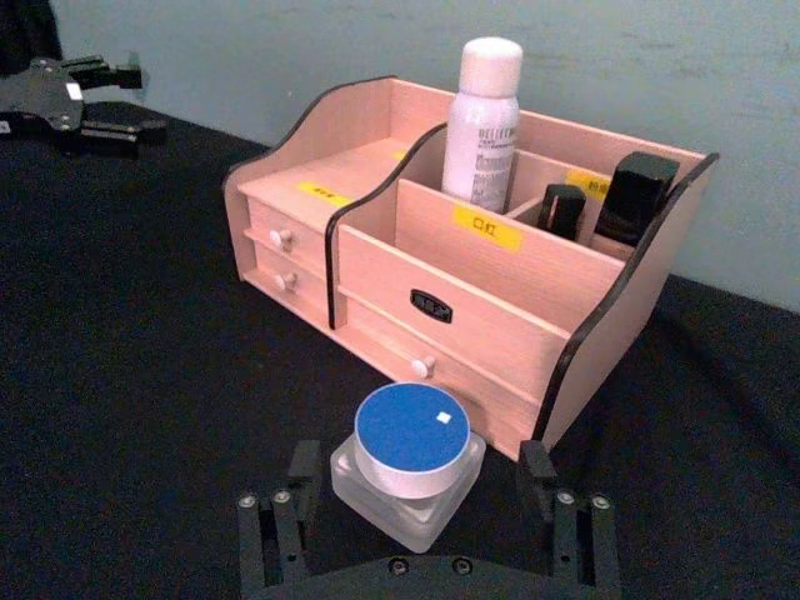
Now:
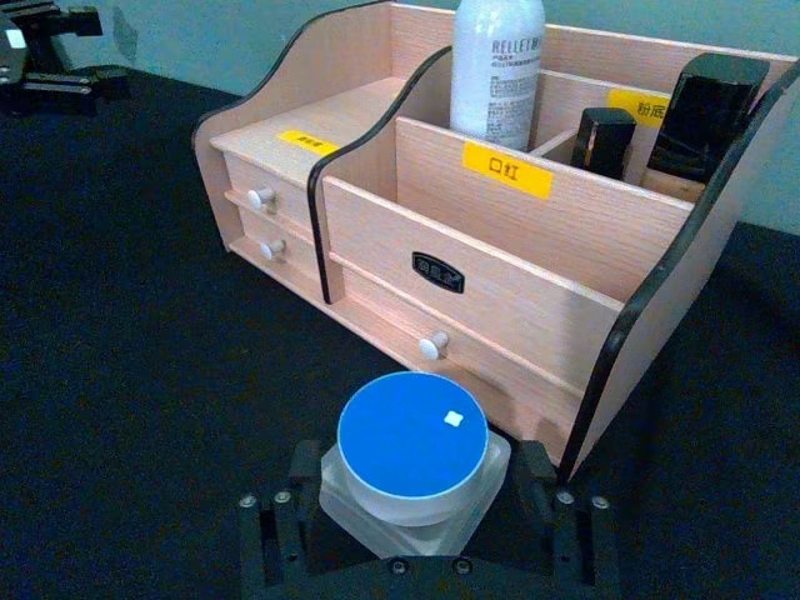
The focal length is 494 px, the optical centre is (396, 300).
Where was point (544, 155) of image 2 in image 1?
[516, 217]
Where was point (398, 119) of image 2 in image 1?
[400, 180]
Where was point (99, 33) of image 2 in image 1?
[139, 86]
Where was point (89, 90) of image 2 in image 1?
[135, 138]
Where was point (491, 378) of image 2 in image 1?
[470, 393]
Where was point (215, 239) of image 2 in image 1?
[231, 269]
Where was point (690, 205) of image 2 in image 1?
[623, 263]
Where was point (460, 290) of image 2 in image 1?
[448, 321]
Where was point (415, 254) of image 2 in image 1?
[413, 291]
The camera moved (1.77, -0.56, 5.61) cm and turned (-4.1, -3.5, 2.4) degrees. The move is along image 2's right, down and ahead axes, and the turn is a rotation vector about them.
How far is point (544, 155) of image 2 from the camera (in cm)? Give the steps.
In image 1: (516, 217)
Lens distortion: small
With the camera's turn undone = (516, 217) rotated by (4.1, 3.5, -2.4) degrees = (546, 173)
Parallax in y = 173 - 155 = 18 px
Pixels from centre = 173 - 300 = -127 px
Depth = (focal length · move down - pixels from centre · move ahead) / parallax = (494 · (-0.56) - (-127) · 5.61) / 18 = (-276.64 - (-712.47)) / 18 = 435.83 / 18 = 24.2 cm
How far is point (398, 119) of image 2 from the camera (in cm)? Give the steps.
In image 1: (400, 180)
Lens distortion: small
With the camera's turn undone = (400, 180) rotated by (4.1, 3.5, -2.4) degrees = (425, 141)
Parallax in x = 425 - 398 = 27 px
Pixels from centre = 425 - 396 = 29 px
Depth = (focal length · move right - pixels from centre · move ahead) / parallax = (494 · 1.77 - 29 · 5.61) / 27 = (874.38 - 162.69) / 27 = 711.69 / 27 = 26.4 cm
